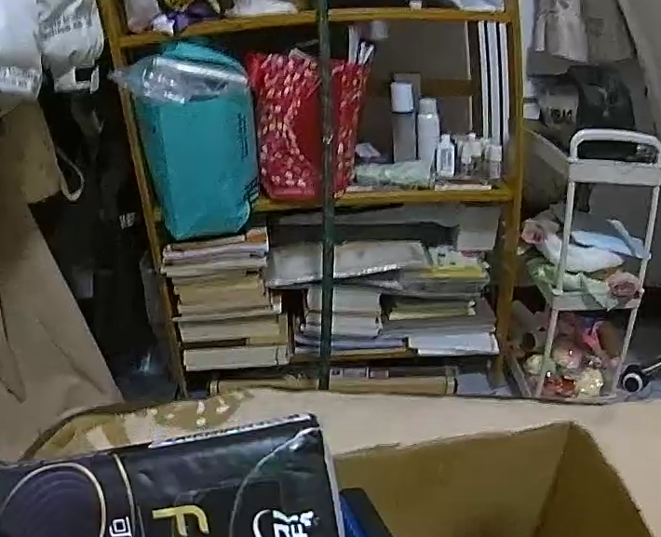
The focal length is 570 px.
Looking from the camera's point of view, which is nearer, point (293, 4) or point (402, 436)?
point (402, 436)

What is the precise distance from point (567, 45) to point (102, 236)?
1022 millimetres

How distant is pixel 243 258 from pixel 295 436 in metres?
0.933

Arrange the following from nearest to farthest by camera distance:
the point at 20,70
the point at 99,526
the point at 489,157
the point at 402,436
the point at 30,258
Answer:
the point at 99,526, the point at 402,436, the point at 20,70, the point at 30,258, the point at 489,157

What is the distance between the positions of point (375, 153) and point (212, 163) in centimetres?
36.3

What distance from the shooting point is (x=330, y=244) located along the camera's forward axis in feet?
3.067

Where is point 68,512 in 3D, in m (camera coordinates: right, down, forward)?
(-0.043, 0.041, 0.082)

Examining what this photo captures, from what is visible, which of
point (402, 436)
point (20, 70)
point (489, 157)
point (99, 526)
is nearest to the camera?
point (99, 526)

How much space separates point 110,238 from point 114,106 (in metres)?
0.261

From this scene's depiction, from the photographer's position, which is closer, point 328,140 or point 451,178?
point 328,140

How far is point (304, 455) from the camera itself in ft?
0.299

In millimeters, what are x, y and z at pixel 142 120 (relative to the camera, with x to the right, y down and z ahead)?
(-293, -249, 884)

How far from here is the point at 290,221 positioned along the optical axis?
1.065 m

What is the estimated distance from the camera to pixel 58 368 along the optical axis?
0.974 meters

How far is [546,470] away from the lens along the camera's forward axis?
1.073 feet

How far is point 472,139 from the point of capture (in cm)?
109.5

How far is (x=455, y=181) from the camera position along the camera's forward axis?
1.064m

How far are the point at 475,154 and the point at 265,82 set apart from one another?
42.3cm

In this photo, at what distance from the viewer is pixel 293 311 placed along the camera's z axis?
1134 mm

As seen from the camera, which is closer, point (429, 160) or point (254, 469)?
point (254, 469)

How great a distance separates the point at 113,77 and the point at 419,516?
778mm

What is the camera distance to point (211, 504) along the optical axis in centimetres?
8.6

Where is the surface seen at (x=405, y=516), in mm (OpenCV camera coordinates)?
(50, 143, 318)
